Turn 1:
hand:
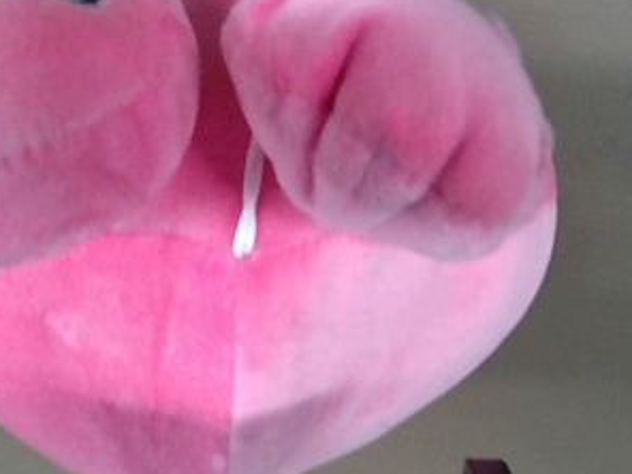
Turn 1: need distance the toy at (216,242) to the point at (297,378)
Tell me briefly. ~3.6 cm
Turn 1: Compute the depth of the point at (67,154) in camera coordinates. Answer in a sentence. The point at (67,154) sits about 10.8 cm away.
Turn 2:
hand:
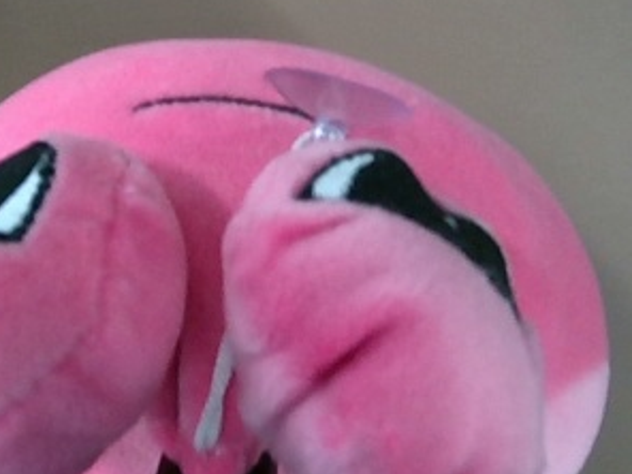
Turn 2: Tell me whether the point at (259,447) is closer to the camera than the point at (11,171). Nope
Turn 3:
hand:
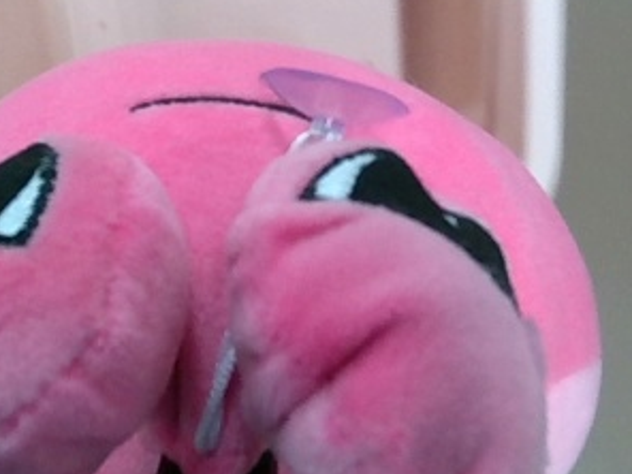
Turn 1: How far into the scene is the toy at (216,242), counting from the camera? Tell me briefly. Somewhere near 15.3 cm.
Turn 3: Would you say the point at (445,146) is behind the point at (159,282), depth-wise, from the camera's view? Yep
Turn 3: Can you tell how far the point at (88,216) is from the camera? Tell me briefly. Roughly 11.2 cm.
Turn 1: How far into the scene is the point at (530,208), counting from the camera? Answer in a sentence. It's about 12.2 cm away.
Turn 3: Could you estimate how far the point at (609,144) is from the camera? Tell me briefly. Estimated at 43.2 cm.
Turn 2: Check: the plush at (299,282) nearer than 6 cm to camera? Nope
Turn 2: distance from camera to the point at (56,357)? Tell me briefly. 10.5 cm.
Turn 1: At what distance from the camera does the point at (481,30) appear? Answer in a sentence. The depth is 12.2 cm.
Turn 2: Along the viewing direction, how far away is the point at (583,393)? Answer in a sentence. It's about 20.2 cm away.
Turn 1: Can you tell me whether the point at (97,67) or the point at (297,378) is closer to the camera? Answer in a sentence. The point at (97,67) is closest.
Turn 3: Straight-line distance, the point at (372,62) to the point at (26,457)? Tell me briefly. Around 34.0 cm.
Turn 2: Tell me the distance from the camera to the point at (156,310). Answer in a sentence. I'd estimate 11.8 cm.
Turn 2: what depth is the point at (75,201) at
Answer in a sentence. It's about 11.7 cm away.
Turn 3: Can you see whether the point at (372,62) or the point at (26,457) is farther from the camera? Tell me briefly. Probably the point at (372,62).
